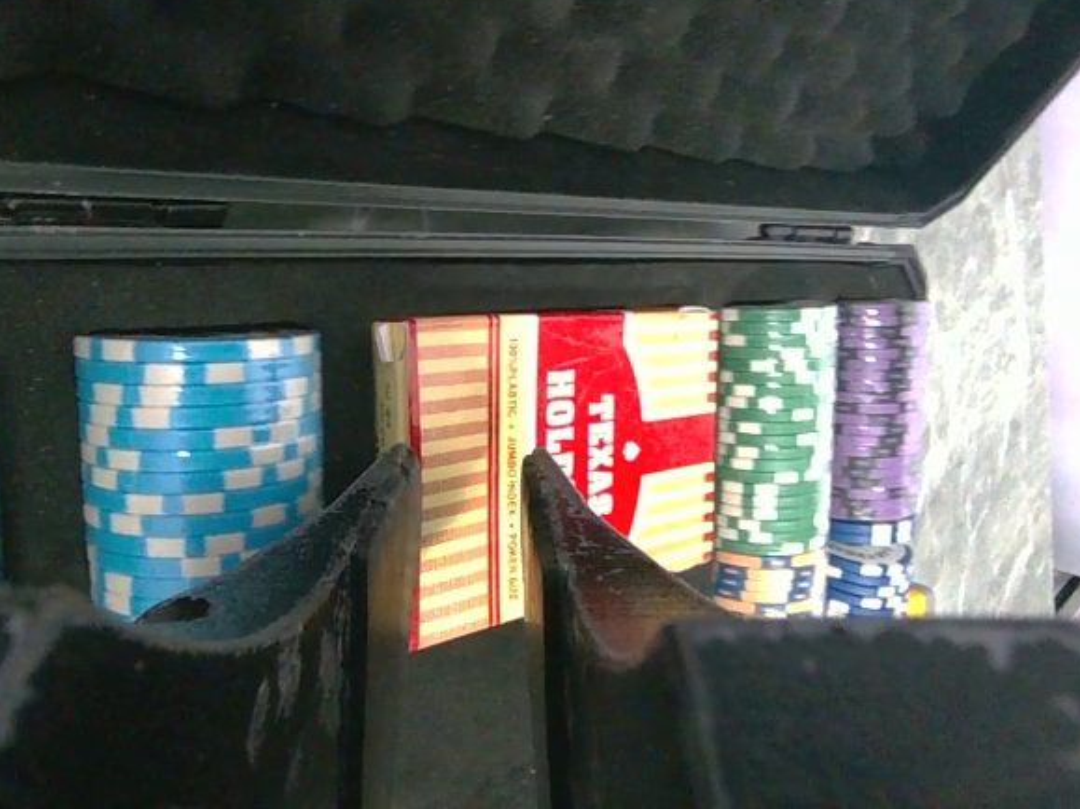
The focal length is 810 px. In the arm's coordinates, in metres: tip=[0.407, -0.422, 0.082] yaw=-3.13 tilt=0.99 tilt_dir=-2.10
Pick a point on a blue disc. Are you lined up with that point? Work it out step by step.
Blue disc: at (120, 459)
Where the gripper would land if it went straight down: (444, 452)
Error right in the image ≈ -0.058 m
Error up in the image ≈ 0.005 m
Image right, in the arm's axes = (cos(yaw), sin(yaw)) = (cos(-3.13), sin(-3.13)) = (-1.000, -0.012)
Image up, in the arm's axes = (-sin(yaw), cos(yaw)) = (0.012, -1.000)
Move = error right · image right + error up · image up = -0.058 · (-1.000, -0.012) + 0.005 · (0.012, -1.000) = (0.058, -0.004) m
Target = tip + move = (0.407, -0.422) + (0.058, -0.004) = (0.465, -0.426) m
Distance to move = √(0.058² + (-0.004)²) = 0.058 m
Lined up (within 0.02 m)? 0.058 ≥ 0.02, so no
